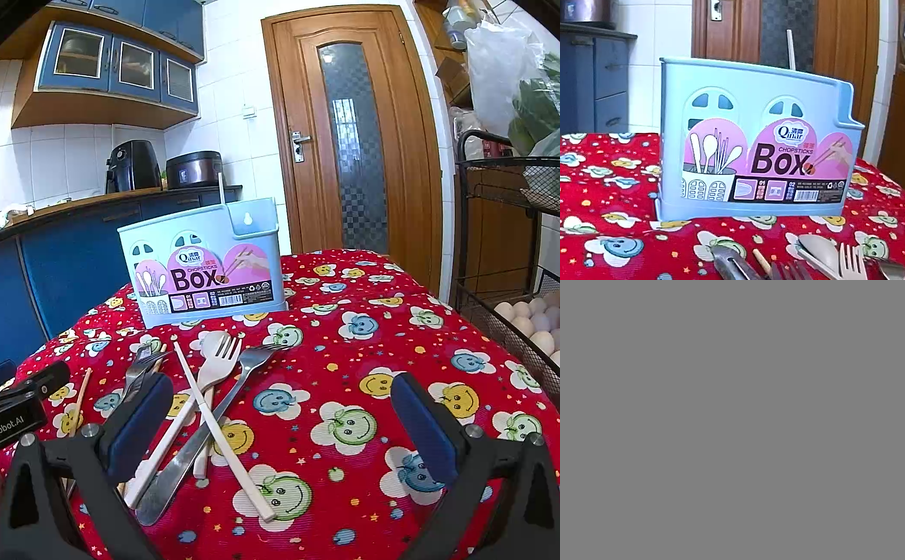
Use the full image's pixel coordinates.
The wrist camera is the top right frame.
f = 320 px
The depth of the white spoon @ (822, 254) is 0.234 m.
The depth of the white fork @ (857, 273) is 0.215 m.
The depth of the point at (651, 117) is 1.524 m.
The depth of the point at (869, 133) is 1.503 m.
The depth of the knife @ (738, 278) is 0.190 m.
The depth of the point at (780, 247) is 0.238 m.
